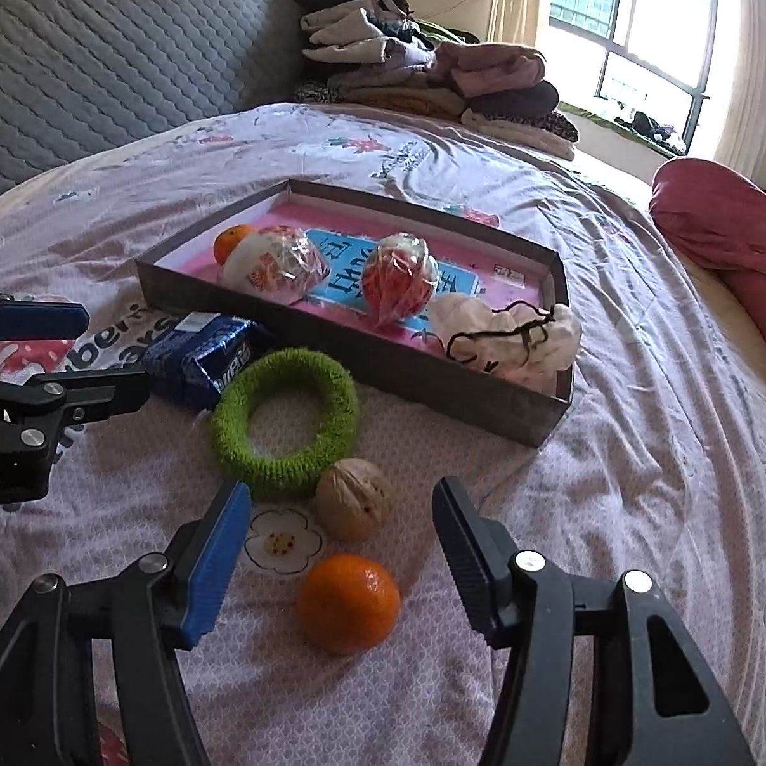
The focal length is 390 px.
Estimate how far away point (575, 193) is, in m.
0.544
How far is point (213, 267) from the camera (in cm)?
29.5
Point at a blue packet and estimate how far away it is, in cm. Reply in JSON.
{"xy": [191, 363], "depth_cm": 17.8}
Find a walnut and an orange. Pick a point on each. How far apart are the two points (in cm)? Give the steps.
Walnut: at (353, 489), depth ≈ 14.5 cm
Orange: at (349, 601), depth ≈ 11.8 cm
Offset across the image ≈ 3.4 cm
Depth offset = 14.5 - 11.8 = 2.7 cm
Straight-line distance = √(offset across the image² + depth offset²) = √(3.4² + 2.7²) = 4.3 cm
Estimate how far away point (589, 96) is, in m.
1.866
